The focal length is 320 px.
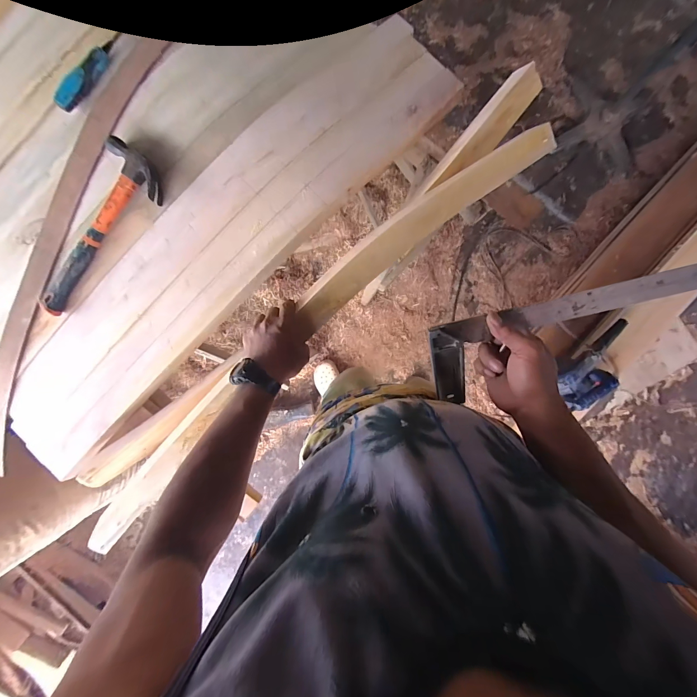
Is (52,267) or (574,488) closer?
(574,488)

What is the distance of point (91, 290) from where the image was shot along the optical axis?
58.9 cm

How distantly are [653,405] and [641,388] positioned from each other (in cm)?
12.0

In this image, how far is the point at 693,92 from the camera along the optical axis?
5.261 ft

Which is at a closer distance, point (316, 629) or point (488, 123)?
point (316, 629)

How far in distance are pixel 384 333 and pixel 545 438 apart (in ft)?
3.78

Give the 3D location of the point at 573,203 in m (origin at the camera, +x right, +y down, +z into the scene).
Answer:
(1.093, -0.705, 1.532)

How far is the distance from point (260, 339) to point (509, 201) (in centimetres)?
56.1

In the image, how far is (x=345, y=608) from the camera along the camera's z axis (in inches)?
6.20

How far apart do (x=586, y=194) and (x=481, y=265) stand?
642 mm

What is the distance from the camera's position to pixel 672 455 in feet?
4.76

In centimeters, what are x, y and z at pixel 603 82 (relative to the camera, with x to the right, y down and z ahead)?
(129.4, -134.8, 159.8)

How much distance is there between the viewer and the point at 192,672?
15.4 cm

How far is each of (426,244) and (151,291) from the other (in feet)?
3.99

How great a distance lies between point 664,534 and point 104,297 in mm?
865

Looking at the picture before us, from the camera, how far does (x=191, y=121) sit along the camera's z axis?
56.8cm

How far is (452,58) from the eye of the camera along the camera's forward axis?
1.64m

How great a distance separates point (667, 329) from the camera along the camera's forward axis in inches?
54.79

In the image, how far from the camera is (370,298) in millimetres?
1437

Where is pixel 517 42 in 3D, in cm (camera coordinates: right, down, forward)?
(84.6, -153.7, 158.3)

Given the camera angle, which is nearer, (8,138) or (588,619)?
(588,619)

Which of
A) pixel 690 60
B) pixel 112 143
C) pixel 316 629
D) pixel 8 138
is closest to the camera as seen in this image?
pixel 316 629

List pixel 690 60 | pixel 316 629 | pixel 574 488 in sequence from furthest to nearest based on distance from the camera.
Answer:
pixel 690 60 → pixel 574 488 → pixel 316 629
